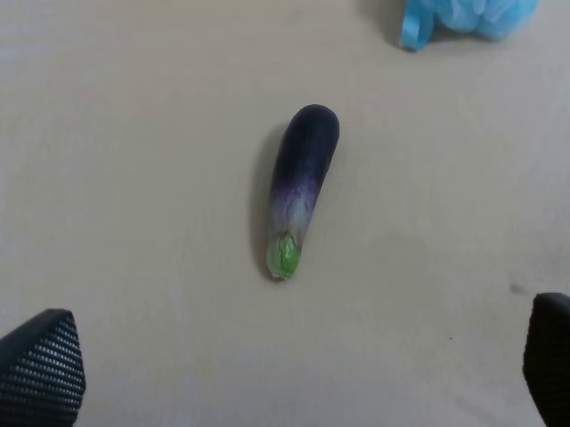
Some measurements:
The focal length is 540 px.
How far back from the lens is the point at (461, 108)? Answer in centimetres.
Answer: Roughly 48.4 cm from the viewpoint.
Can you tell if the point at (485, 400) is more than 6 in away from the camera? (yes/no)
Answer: yes
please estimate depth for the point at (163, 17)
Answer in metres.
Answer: Maybe 0.554 m.
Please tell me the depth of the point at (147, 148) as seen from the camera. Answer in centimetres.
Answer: 46.1 cm or so.
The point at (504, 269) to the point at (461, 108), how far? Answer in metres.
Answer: Somewhere around 0.160 m.
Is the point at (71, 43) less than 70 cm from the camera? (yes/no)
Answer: yes
